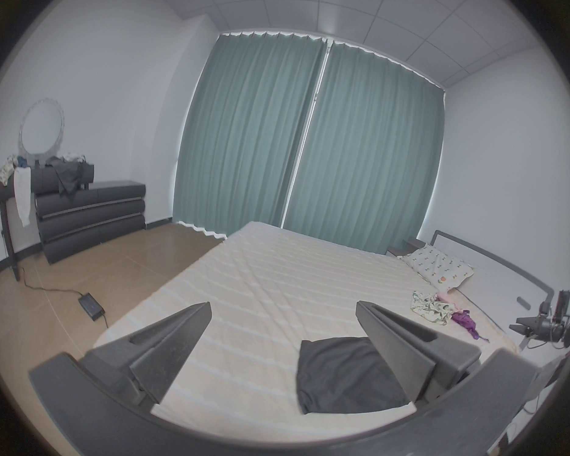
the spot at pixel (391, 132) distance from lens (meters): 1.47
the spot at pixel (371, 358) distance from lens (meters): 0.36
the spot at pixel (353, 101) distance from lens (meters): 1.43
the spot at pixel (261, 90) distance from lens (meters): 1.49
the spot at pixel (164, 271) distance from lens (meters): 1.03
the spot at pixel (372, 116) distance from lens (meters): 1.46
